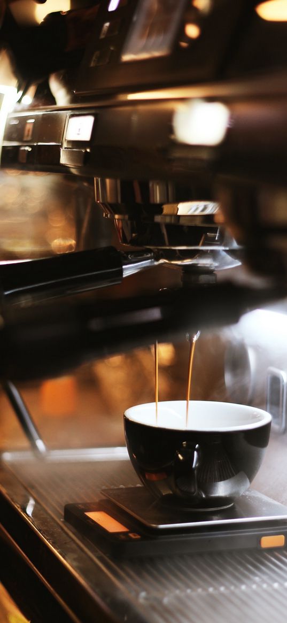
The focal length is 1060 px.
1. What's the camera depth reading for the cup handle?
Approx. 70 cm.
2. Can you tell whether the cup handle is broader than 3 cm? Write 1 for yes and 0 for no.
0
